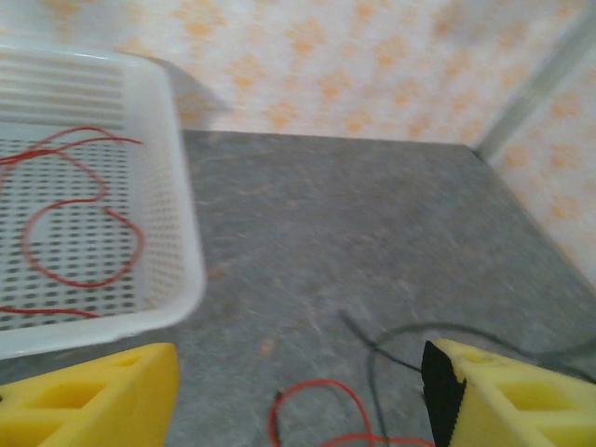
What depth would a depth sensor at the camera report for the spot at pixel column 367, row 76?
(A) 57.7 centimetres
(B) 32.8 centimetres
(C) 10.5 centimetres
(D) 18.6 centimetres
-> A
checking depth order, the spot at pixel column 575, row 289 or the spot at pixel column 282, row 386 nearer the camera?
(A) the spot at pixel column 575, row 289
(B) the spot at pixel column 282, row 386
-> B
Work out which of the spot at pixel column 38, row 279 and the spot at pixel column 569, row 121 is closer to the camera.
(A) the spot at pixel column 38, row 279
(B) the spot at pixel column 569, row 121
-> A
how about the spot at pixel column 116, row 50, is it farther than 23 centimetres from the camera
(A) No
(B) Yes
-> B
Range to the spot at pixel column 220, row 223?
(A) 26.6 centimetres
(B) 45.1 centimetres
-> B
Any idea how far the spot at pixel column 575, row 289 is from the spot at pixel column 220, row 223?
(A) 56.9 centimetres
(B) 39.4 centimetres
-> A
